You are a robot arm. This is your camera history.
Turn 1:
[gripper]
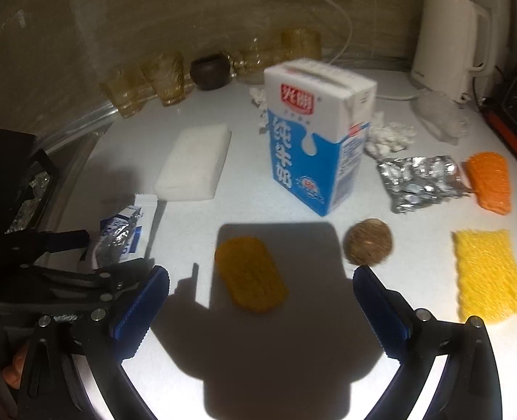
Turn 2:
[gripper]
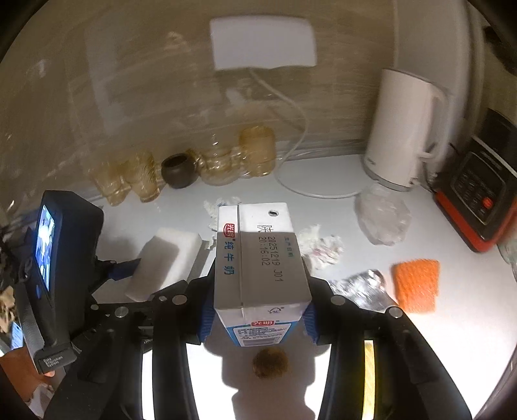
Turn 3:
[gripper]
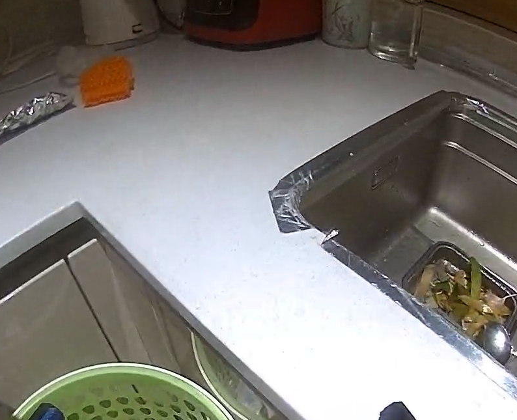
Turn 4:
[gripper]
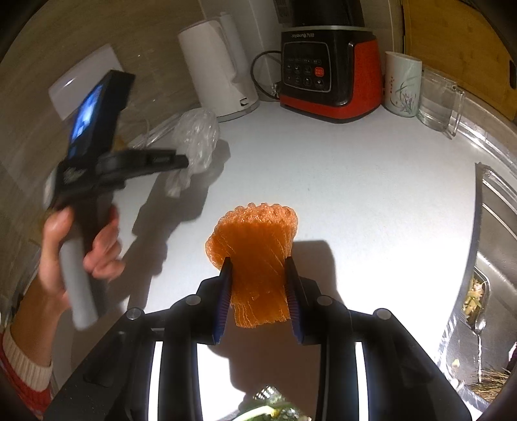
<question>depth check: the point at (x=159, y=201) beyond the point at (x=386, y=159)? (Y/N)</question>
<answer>Y</answer>
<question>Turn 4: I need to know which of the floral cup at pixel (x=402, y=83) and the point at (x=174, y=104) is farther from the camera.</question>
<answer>The point at (x=174, y=104)</answer>
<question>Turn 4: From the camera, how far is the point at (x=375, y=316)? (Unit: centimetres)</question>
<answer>6.3 cm</answer>
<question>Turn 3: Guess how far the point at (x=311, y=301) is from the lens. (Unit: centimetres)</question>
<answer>22.8 cm</answer>
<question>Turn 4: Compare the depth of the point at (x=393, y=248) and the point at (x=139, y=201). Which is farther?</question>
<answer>The point at (x=139, y=201)</answer>
